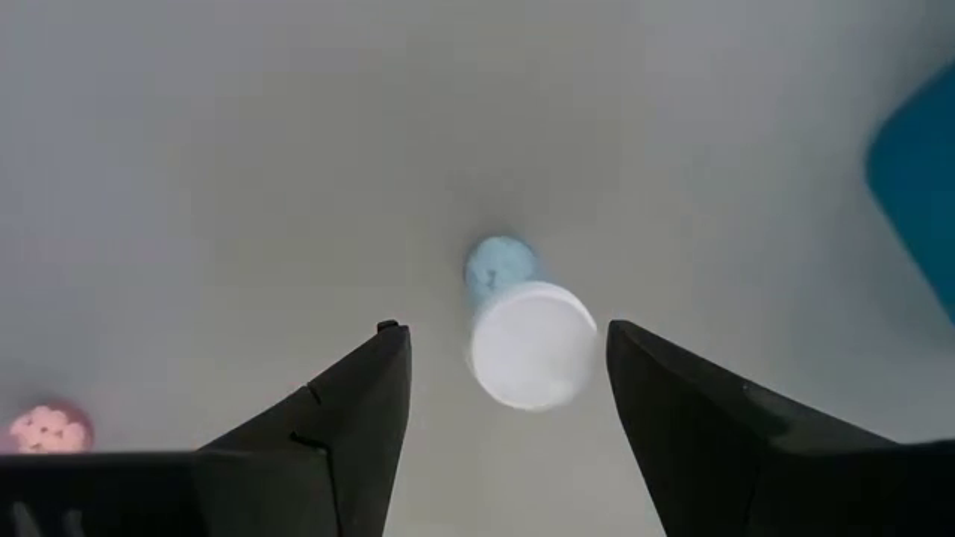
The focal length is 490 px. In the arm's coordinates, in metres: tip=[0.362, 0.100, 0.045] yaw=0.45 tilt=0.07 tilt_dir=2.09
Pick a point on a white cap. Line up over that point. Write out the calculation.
White cap: at (533, 346)
Spot straight below the gripper: (522, 349)
Gap right in the image ≈ 0.002 m
Gap up in the image ≈ 0.006 m
Image right, in the arm's axes = (cos(yaw), sin(yaw)) = (cos(0.45), sin(0.45)) = (0.900, 0.435)
Image up, in the arm's axes = (-sin(yaw), cos(yaw)) = (-0.435, 0.900)
Move = gap right × image right + gap up × image up = 0.002 × (0.900, 0.435) + 0.006 × (-0.435, 0.900) = (-0.001, 0.006) m
Goal = tip + move = (0.362, 0.100) + (-0.001, 0.006) = (0.361, 0.106) m
Length of the move = √((-0.001)² + 0.006²) = 0.006 m
Lined up already (within 0.02 m)? 0.006 < 0.02, so yes
